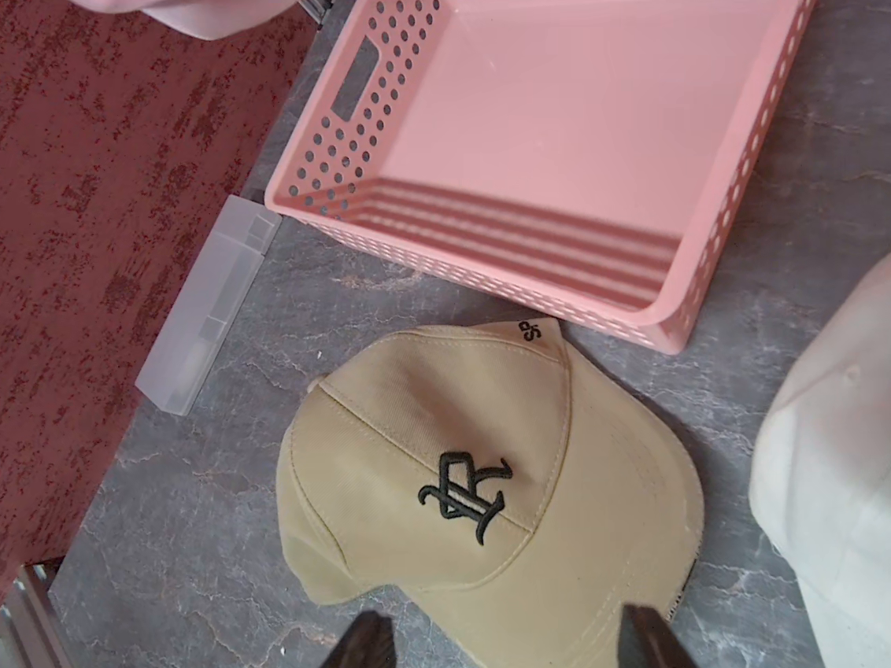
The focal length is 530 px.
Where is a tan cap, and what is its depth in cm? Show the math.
Position in the image: (489, 450)
Opposite edges: (306, 394), (683, 590)
Size in the image = sqrt((683 - 306)**2 + (590 - 394)**2) = 425 px
Physical size ~ 21.8 cm
Distance from the camera = focal length * physical size / size in the image = 530 * 21.8 / 425 = 27.2 cm
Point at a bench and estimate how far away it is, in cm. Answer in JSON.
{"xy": [211, 614], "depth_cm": 43.1}
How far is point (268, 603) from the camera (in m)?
0.40
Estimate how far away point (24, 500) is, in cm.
58.4
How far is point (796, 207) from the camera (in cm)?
29.7
